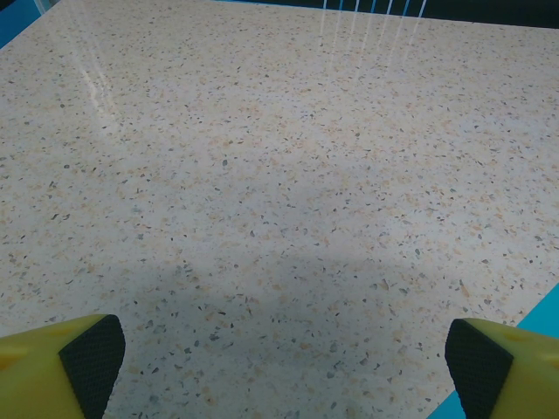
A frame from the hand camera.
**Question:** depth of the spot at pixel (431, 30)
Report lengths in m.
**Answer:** 0.345 metres, roughly.

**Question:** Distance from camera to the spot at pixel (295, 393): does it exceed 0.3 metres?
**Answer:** No

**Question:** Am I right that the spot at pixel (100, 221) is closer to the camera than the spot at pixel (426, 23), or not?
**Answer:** Yes

